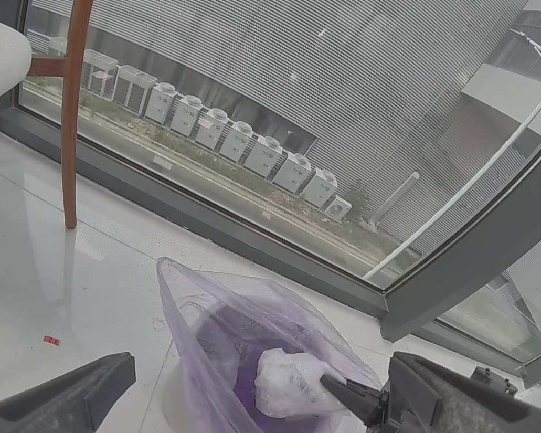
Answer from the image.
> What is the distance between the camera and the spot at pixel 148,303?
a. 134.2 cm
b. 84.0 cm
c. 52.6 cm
c
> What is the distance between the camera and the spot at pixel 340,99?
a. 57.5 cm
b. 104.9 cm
a
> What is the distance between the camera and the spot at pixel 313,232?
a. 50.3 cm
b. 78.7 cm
b
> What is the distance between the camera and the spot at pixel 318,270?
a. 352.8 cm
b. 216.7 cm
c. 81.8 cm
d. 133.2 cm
c
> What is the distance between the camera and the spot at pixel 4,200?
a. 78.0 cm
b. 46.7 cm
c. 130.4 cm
b
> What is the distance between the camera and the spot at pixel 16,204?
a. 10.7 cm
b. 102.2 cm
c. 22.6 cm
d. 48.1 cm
d
